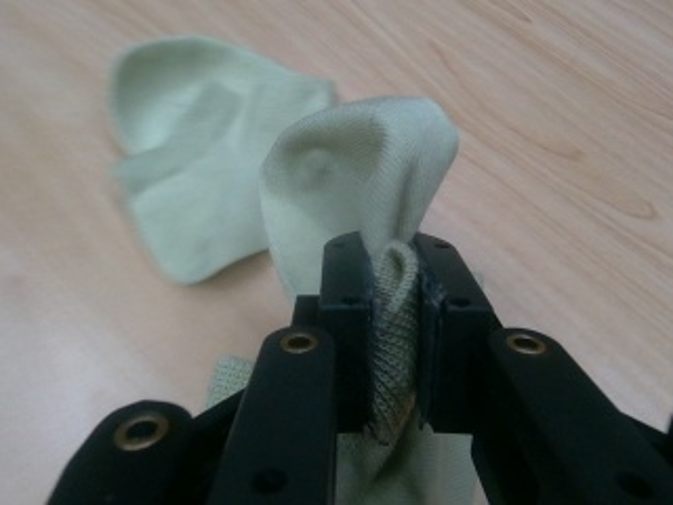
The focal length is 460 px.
- Check whether the distance from the camera to point (303, 26) exceeds 20 centimetres.
- yes
- how far between the pale green sock seen at (358, 190) and point (438, 26)
(in cm) No need to be exact.
- around 19 centimetres
- does the pale green sock seen at (358, 190) sit further than 5 centimetres away from the lens
- yes
- Distance between point (653, 219) and point (352, 272) please
(in cm) No need to be exact.
- around 18 centimetres
- Point (270, 445): more than 10 centimetres from the lens or not?
- no
- Give me the range from the camera to point (411, 388). (in cm) No need to be exact.
- around 9 centimetres
